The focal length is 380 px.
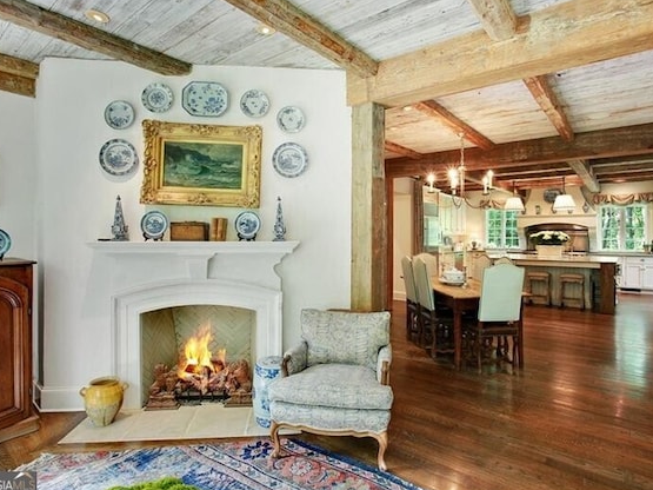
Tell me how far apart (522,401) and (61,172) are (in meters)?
4.19

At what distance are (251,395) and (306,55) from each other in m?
2.78

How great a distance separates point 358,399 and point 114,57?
2940 millimetres

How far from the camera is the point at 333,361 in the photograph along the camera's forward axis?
2.79 m

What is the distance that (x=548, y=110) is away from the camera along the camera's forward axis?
374 centimetres

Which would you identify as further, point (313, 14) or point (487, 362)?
point (487, 362)

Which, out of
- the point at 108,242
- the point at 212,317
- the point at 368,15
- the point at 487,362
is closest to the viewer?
the point at 368,15

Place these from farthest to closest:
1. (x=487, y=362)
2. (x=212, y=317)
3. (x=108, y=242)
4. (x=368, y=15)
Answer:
1. (x=487, y=362)
2. (x=212, y=317)
3. (x=108, y=242)
4. (x=368, y=15)

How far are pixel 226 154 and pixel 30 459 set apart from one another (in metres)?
2.42

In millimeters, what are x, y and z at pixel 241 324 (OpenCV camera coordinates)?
(-770, 727, 3535)

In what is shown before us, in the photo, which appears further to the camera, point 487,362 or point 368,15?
point 487,362

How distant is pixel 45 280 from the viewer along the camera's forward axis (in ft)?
10.2

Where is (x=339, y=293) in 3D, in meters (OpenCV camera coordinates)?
(0.12, 0.42, 3.28)

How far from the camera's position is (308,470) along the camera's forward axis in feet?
7.46

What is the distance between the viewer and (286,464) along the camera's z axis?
234 cm

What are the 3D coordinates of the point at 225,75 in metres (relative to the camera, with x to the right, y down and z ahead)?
(-0.84, -1.41, 3.23)

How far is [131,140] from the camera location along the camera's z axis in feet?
10.3

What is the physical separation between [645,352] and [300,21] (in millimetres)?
5086

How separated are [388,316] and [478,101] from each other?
246 centimetres

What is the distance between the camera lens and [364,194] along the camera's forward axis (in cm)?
316

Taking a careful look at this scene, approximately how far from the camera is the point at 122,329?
311 cm

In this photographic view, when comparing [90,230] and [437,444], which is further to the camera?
[90,230]

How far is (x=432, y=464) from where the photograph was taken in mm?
2302
